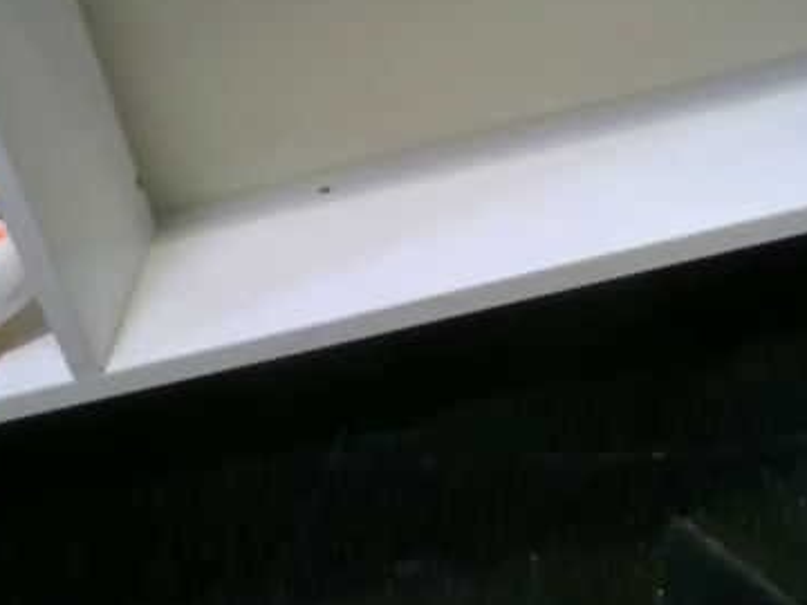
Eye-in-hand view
If the goal is clearance from the upright divider at (5, 104), is the correct sideways move for the gripper right or left?
[A] left
[B] right
=> B
Would the fingertips move past the upright divider at (5, 104) with the gripper advancing 50 centimetres?
[A] Yes
[B] No
=> A
